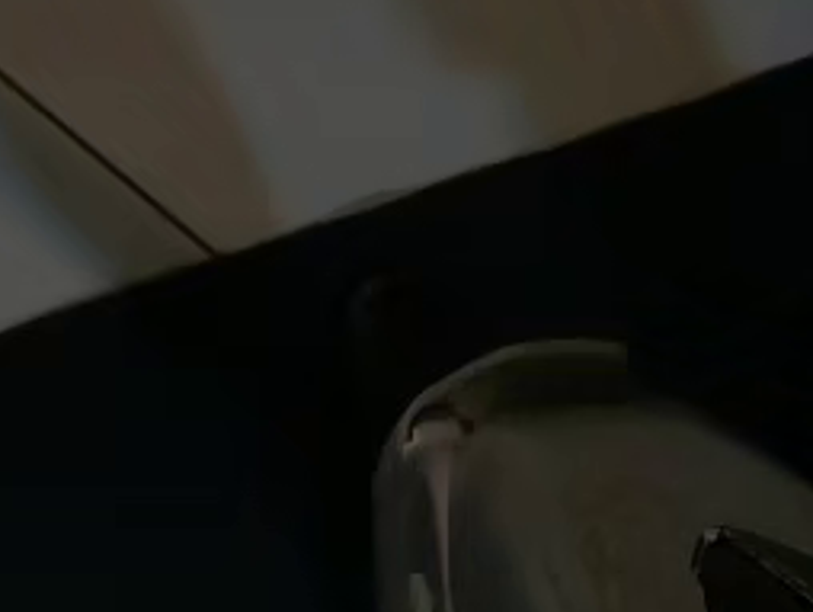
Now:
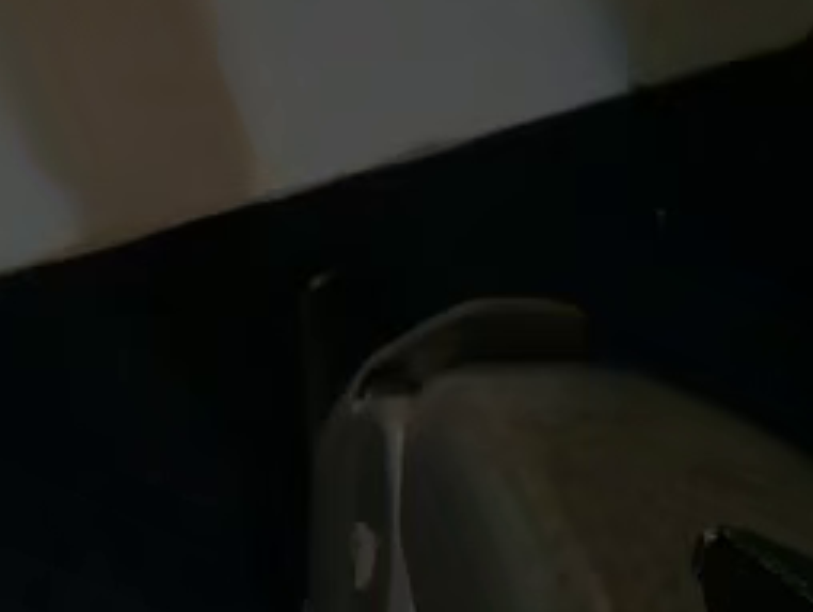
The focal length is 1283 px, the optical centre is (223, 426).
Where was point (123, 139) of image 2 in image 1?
[378, 108]
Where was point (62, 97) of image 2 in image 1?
[319, 69]
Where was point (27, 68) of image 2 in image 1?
[285, 42]
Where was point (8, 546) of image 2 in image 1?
[267, 522]
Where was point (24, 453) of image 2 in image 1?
[282, 426]
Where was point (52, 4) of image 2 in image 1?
out of view
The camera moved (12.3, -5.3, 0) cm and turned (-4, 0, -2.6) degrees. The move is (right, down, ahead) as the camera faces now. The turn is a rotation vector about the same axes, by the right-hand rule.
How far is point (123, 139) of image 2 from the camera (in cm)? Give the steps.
In image 1: (378, 108)
Lens distortion: small
Corrected for the turn = (378, 108) rotated by (4, 0, 2.6) degrees = (398, 19)
Parallax in x = 398 - 123 = 275 px
Pixels from centre = 398 - 223 = 175 px
Depth = (focal length * move right - pixels from centre * move ahead) / parallax = (1283 * 12.3 - 175 * 0) / 275 = (15780.9 - 0) / 275 = 15780.9 / 275 = 57.4 cm
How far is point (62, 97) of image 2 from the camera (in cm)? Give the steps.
In image 1: (319, 69)
Lens distortion: small
Corrected for the turn = (319, 69) rotated by (4, 0, 2.6) degrees = (340, -25)
Parallax in x = 340 - 62 = 278 px
Pixels from centre = 340 - 223 = 117 px
Depth = (focal length * move right - pixels from centre * move ahead) / parallax = (1283 * 12.3 - 117 * 0) / 278 = (15780.9 - 0) / 278 = 15780.9 / 278 = 56.8 cm
